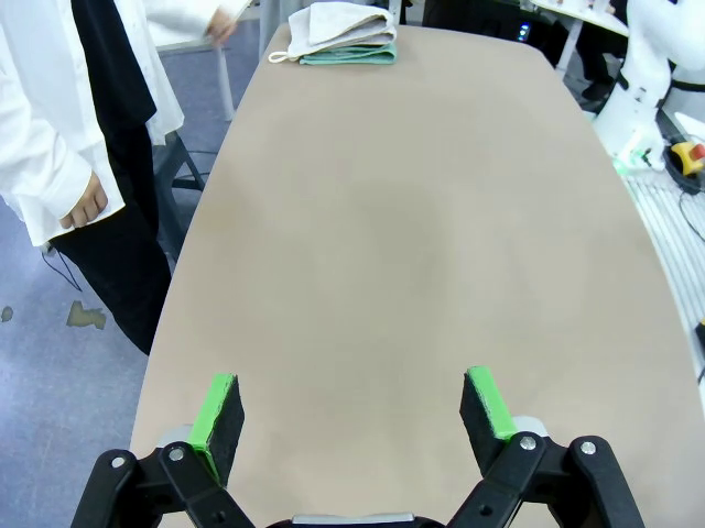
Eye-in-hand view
Input: What distance separates the surface at (53, 384) from the camera?
Output: About 114.5 centimetres
Input: Looking at this photo, is the surface at (435, 397) or the surface at (173, 158) farther from where the picture was taken?
Output: The surface at (173, 158)
Input: What distance is the surface at (46, 183) from the camera at?
Output: About 40.8 centimetres
